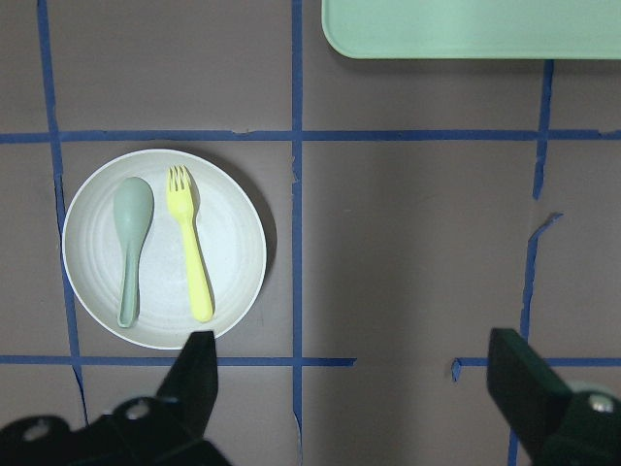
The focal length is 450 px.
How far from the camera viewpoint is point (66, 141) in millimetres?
443

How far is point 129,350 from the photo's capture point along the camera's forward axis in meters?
0.485

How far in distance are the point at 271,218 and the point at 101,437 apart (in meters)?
0.364

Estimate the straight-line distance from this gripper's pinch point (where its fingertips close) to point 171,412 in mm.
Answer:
70

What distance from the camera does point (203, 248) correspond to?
46.0cm

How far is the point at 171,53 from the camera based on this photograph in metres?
0.425

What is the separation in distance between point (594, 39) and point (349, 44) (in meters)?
0.225

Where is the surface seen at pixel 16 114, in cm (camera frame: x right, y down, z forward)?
(-29.2, -11.4, 43.7)

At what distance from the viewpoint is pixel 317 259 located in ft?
1.514

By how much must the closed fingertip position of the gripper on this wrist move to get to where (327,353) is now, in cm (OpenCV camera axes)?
(-0.2, 9.1, 32.1)

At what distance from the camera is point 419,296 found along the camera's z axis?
0.467 meters

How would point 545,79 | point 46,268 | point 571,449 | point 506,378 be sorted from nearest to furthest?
point 571,449
point 506,378
point 545,79
point 46,268

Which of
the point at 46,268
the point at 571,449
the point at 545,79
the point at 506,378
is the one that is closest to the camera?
the point at 571,449

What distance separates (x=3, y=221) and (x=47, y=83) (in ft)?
0.483

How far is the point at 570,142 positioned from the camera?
0.436 metres

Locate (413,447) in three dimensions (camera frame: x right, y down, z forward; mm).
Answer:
(105, 237, 499)

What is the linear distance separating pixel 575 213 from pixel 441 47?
209 mm

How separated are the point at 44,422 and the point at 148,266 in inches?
15.33

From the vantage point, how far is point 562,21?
1.353ft

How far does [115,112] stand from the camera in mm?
437

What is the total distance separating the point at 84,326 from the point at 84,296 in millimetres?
50

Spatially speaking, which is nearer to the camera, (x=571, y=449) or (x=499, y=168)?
(x=571, y=449)

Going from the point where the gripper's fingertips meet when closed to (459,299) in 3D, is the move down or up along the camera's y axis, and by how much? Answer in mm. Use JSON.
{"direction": "down", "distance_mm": 31}

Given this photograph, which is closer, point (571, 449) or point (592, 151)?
point (571, 449)

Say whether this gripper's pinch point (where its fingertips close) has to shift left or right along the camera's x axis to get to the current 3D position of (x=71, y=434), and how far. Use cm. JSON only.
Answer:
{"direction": "left", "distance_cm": 6.5}

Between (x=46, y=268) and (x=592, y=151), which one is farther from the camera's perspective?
(x=46, y=268)

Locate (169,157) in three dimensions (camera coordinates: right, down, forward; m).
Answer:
(-0.143, -0.071, 0.436)
